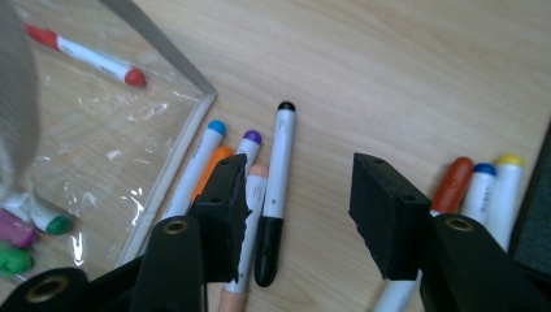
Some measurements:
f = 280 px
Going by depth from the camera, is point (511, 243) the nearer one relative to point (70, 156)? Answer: Yes
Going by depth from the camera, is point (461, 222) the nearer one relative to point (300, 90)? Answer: Yes
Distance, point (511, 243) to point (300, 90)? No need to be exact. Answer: Approx. 0.19 m
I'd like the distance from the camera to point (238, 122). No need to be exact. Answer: Approx. 0.23 m
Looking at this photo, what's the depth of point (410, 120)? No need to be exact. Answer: Approx. 0.22 m
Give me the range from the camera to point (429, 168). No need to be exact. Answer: Approx. 0.21 m
